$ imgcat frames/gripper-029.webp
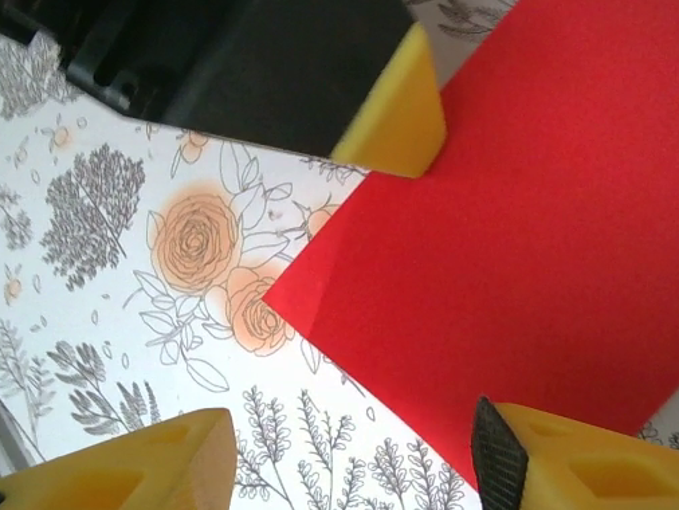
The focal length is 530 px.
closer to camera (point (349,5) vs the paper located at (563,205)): point (349,5)
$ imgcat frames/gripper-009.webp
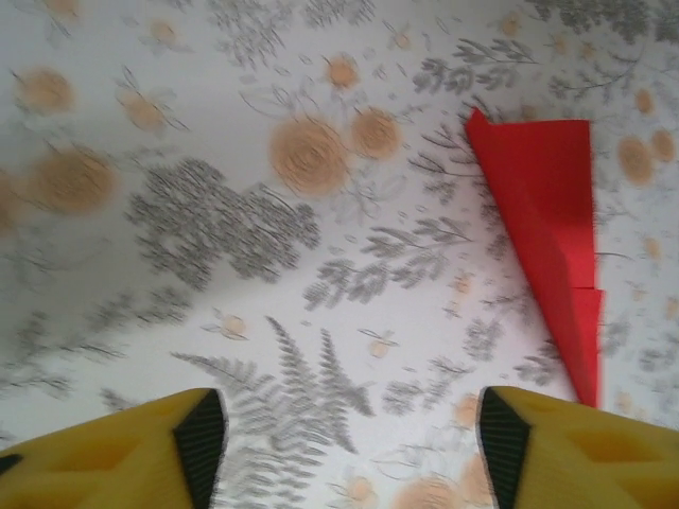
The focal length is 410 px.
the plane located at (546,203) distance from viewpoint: 257 millimetres
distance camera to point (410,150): 237 millimetres
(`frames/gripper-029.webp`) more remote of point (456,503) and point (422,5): point (422,5)
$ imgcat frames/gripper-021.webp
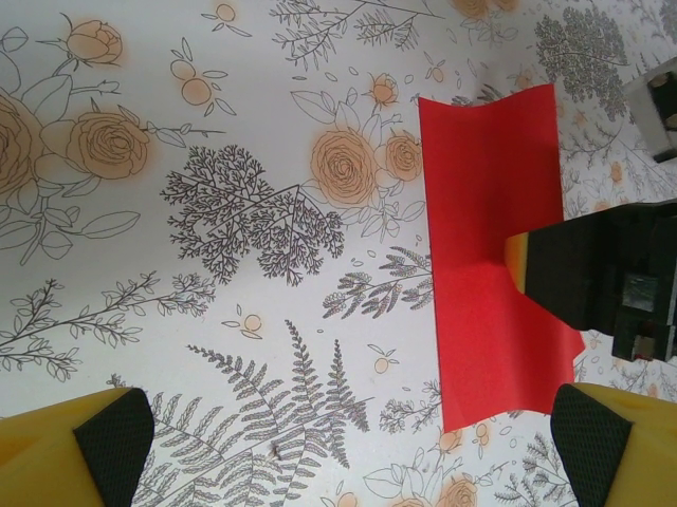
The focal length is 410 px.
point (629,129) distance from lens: 389 millimetres
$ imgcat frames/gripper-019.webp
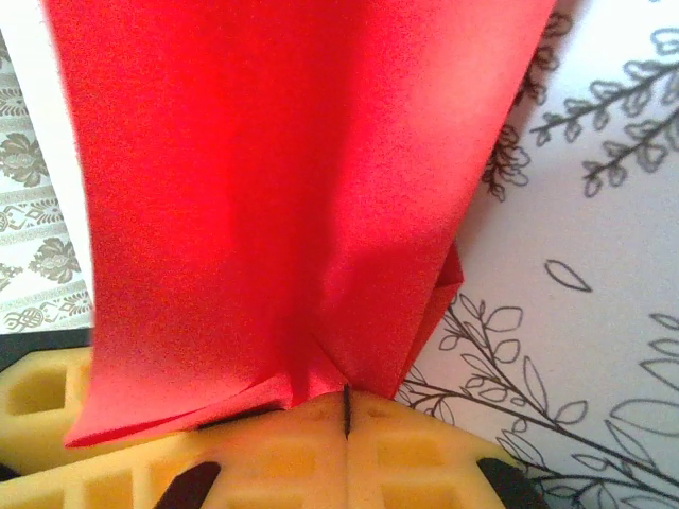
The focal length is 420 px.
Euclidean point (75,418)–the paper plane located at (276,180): 65 millimetres
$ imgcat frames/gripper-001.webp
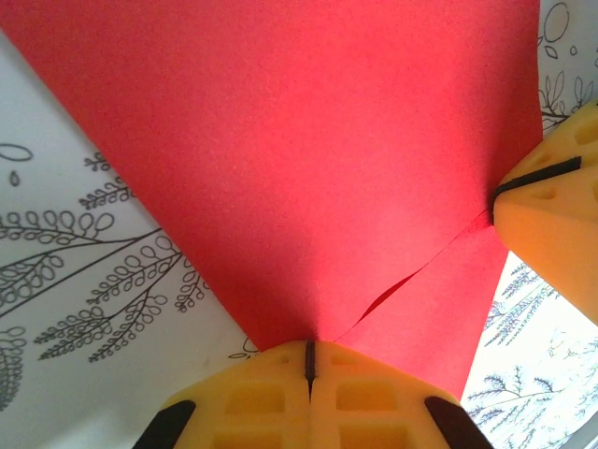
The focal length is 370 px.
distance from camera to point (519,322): 139 millimetres
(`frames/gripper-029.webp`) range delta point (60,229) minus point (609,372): 97 millimetres
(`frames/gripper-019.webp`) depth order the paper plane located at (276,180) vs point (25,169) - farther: point (25,169)
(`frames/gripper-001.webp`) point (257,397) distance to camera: 71 millimetres
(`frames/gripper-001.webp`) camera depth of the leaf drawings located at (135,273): 67 millimetres
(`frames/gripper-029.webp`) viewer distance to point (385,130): 119 millimetres
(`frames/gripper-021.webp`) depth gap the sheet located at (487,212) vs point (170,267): 99 millimetres
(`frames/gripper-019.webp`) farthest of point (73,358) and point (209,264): point (73,358)
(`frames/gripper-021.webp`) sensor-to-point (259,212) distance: 186 millimetres
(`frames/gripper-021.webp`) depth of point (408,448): 218 millimetres
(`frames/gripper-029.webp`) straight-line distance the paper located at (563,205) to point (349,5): 81 millimetres
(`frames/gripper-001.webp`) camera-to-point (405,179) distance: 87 millimetres
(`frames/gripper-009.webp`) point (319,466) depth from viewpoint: 194 millimetres
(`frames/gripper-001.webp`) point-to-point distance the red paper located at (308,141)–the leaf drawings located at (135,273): 42 millimetres
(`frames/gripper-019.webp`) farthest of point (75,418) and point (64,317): point (64,317)
